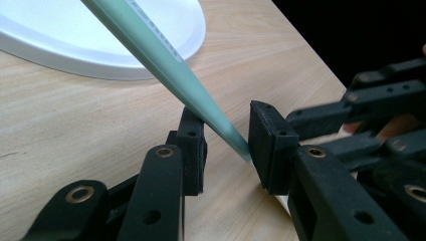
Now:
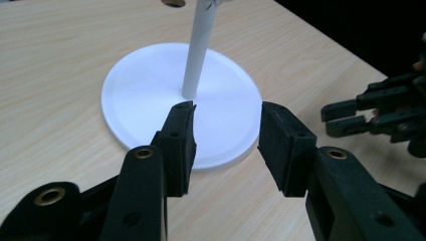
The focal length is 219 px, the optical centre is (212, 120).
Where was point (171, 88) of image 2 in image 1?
out of view
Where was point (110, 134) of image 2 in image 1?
out of view
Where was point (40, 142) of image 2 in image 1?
out of view
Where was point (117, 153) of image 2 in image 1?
out of view
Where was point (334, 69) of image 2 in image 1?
[287, 41]
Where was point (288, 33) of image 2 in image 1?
out of view
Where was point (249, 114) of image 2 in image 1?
[185, 32]
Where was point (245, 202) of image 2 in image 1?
[149, 139]
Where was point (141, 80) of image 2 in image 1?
out of view
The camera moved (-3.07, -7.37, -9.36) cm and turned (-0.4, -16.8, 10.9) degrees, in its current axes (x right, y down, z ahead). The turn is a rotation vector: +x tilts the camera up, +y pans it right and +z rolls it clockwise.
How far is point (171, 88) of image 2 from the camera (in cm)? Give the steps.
Same point in image 1: out of view, so can't triangulate
Depth by eye ≈ 28.6 cm
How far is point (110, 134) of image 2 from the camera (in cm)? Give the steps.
Same point in image 1: out of view, so can't triangulate
Depth by eye ≈ 24.3 cm
